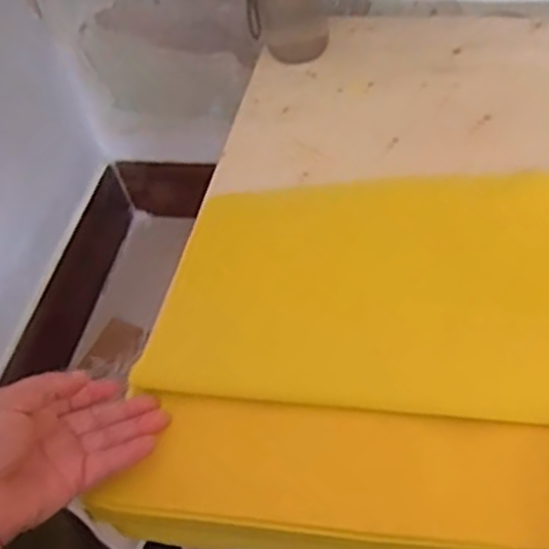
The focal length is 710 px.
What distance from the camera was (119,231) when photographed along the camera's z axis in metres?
1.29

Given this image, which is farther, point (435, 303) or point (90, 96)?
point (90, 96)

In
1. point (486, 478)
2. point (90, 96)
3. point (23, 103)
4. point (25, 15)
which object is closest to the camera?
point (486, 478)

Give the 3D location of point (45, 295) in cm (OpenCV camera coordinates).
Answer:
(-33.8, 3.4, 110.8)

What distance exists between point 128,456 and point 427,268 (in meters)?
0.23

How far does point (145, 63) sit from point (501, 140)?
61.2 centimetres

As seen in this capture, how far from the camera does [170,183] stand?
128.6cm

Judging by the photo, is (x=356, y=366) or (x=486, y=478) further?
(x=356, y=366)

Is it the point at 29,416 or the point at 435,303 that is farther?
the point at 435,303

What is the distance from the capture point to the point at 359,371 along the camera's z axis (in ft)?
1.55

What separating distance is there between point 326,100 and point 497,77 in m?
0.19

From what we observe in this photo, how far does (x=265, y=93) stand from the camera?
803 millimetres

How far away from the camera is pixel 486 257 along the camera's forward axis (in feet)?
1.63

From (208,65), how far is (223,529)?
2.620ft

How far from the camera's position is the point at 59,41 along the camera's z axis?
1.11 meters

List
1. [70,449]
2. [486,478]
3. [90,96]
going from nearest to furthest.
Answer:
[486,478], [70,449], [90,96]

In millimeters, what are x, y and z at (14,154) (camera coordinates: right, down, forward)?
(-335, -154, 984)

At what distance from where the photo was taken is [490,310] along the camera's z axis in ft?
1.56

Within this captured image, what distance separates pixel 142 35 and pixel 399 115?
1.601 ft

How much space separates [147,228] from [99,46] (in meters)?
0.33

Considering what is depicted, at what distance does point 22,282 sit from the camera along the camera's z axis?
1061 millimetres

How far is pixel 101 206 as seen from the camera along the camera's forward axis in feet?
4.07

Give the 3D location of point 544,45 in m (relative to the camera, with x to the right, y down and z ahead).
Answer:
(0.301, -0.256, 0.780)
